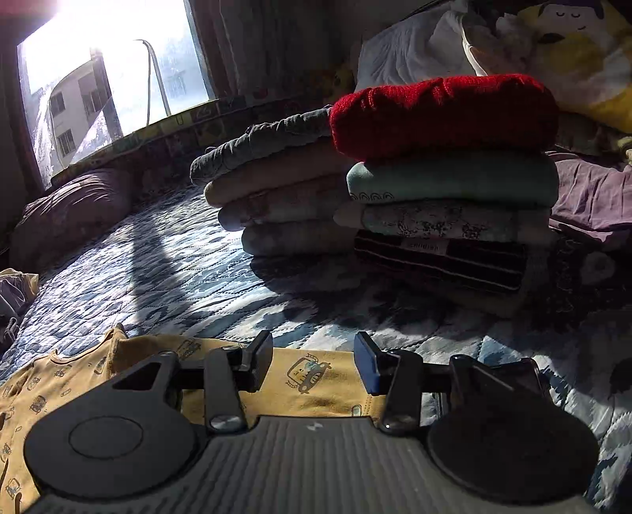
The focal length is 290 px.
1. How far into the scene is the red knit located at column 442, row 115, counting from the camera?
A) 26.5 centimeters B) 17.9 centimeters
B) 17.9 centimeters
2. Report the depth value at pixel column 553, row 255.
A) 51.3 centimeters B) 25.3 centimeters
B) 25.3 centimeters
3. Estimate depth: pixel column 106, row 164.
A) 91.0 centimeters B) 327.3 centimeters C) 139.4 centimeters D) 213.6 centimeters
C) 139.4 centimeters
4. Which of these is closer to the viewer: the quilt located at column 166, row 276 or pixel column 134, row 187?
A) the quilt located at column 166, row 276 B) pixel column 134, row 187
A) the quilt located at column 166, row 276
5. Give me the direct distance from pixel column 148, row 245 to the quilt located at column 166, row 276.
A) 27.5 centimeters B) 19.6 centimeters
A) 27.5 centimeters
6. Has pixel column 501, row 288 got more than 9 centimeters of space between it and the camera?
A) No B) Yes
B) Yes
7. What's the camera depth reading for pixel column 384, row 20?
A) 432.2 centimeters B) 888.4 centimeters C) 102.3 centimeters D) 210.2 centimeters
C) 102.3 centimeters
